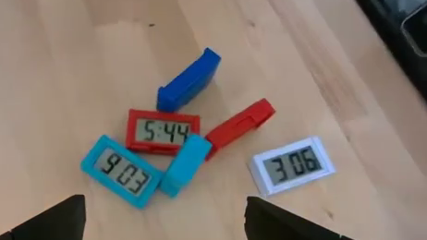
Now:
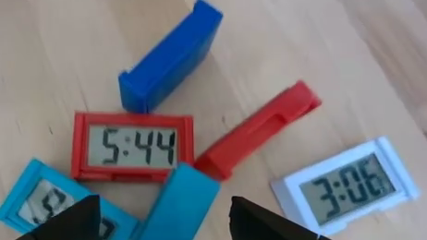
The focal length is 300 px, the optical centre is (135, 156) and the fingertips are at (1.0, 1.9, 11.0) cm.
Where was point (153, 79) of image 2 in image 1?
[178, 92]
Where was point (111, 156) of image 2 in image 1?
[149, 136]
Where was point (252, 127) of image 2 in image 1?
[234, 123]
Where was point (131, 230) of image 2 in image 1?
[159, 178]
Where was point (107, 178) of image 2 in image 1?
[147, 148]
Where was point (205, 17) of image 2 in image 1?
[210, 58]
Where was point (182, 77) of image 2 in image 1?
[196, 92]
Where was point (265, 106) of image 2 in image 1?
[242, 111]
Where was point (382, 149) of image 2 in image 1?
[315, 143]
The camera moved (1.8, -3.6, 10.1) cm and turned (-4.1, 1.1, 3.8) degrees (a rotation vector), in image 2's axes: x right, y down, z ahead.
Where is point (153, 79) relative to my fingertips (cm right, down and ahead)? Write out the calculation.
Same point in image 1: (178, 92)
Lens distortion: small
With the camera's turn undone = (178, 92) rotated by (4.1, -1.1, -3.8) degrees = (168, 67)
Parallax in x = 168 − 153 = 15 px
Pixels from centre = 168 − 135 = 33 px
Depth = (focal length × move right − pixels from centre × move ahead) ÷ parallax = (300 × 1.8 − 33 × 10.1) ÷ 15 = (540 − 333.3) ÷ 15 = 206.7 ÷ 15 = 13.8 cm
Right of the camera = (x − centre x) × depth ÷ focal length = (153 − 135) × 13.8 ÷ 300 = 0.8 cm
Down from the camera = (y − centre y) × depth ÷ focal length = (79 − 156) × 13.8 ÷ 300 = -3.5 cm
Offset = (right, down, depth) − fingertips = (0.8, -3.5, 13.8) − (1.0, 1.9, 11.0) = (-0.2, -5.4, 2.8) cm
If I closed now, would that point be between the fingertips? no
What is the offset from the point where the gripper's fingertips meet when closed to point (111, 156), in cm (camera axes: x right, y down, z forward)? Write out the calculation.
Same point in image 1: (149, 136)
Lens distortion: small
With the camera's turn undone = (149, 136) rotated by (4.1, -1.1, -3.8) degrees = (141, 114)
Parallax in y = 114 − 156 = -42 px
Pixels from centre = 114 − 156 = -42 px
Depth = (focal length × move down − pixels from centre × move ahead) ÷ parallax = (300 × (-3.6) − (-42) × 10.1) ÷ (-42) = (-1080 − (-424.2)) ÷ (-42) = -655.8 ÷ (-42) = 15.6 cm
Right of the camera = (x − centre x) × depth ÷ focal length = (111 − 135) × 15.6 ÷ 300 = -1.2 cm
Down from the camera = (y − centre y) × depth ÷ focal length = (156 − 156) × 15.6 ÷ 300 = 0.0 cm
Offset = (right, down, depth) − fingertips = (-1.2, 0.0, 15.6) − (1.0, 1.9, 11.0) = (-2.2, -1.9, 4.6) cm
If I closed now, would that point be between the fingertips? no
